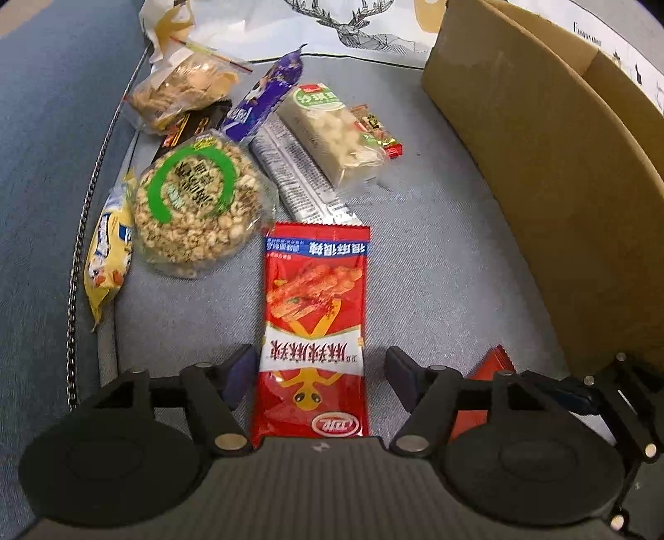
Question: What's nearer the camera in this picture, the long red packet at (315, 332) or the grey cushion at (435, 257)?
Answer: The long red packet, I think.

Question: What's nearer the camera in this picture, the point at (281, 394) or the point at (170, 279)?
Answer: The point at (281, 394), I think.

Question: What's nearer the camera in this picture, the point at (298, 87) or the cardboard box at (540, 166)?
Answer: The cardboard box at (540, 166), I think.

Question: What's nearer the camera in this picture, the point at (389, 212) or the point at (418, 28)?
Answer: The point at (389, 212), I think.

Question: Say the depth of the point at (99, 314).
Answer: The camera is 14.9 cm from the point at (99, 314).

Question: What distance separates the point at (237, 152) from the camera?
Answer: 17.6 cm or so.

